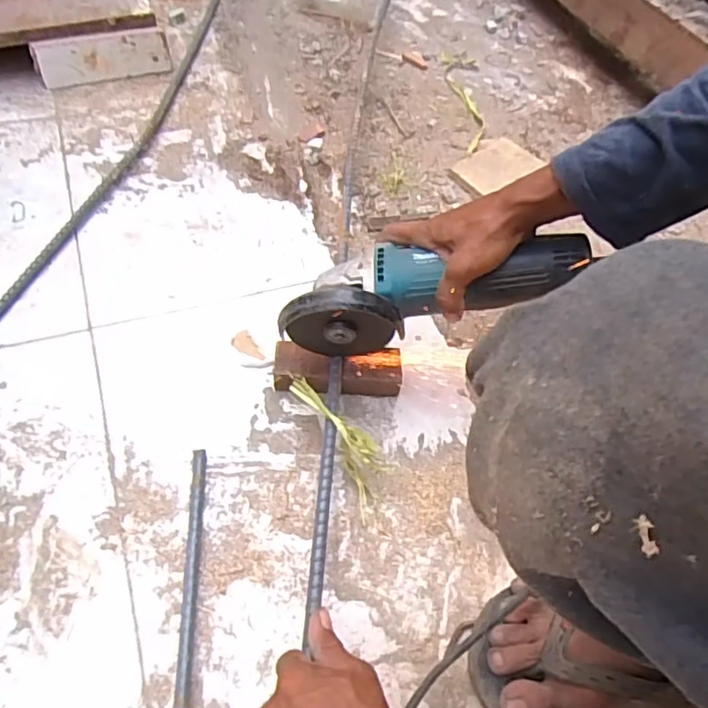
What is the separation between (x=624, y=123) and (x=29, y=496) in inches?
22.38

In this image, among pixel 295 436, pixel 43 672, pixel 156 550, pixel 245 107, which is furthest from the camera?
pixel 245 107

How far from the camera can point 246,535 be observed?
0.52 m

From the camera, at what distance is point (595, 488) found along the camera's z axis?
17.0 centimetres

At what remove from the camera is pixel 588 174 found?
1.445ft

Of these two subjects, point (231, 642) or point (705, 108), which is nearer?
point (705, 108)

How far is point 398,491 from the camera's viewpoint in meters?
0.55

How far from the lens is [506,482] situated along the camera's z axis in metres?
0.20

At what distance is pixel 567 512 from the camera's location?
0.582 feet

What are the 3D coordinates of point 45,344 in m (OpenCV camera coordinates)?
(-0.321, -0.009, 0.618)

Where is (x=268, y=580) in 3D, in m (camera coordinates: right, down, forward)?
(-0.072, 0.189, 0.499)

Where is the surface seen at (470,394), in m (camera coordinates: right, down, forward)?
(0.122, 0.042, 0.625)

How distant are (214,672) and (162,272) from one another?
0.43 metres

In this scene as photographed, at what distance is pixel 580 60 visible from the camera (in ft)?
3.49

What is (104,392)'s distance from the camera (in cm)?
59.6

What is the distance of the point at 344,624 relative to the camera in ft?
1.59

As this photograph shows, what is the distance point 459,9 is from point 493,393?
3.835 feet

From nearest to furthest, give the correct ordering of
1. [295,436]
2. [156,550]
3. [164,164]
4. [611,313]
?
1. [611,313]
2. [156,550]
3. [295,436]
4. [164,164]

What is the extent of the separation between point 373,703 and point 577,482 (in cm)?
26.7

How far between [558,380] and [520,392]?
0.01 m

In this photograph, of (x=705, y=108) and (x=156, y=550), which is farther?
(x=156, y=550)

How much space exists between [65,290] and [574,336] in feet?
2.02
